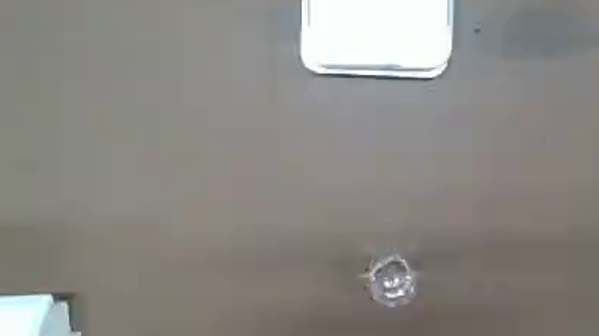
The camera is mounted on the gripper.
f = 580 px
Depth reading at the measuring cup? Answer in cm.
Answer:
approx. 63.8 centimetres
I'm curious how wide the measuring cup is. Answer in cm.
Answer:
approx. 5.3 centimetres
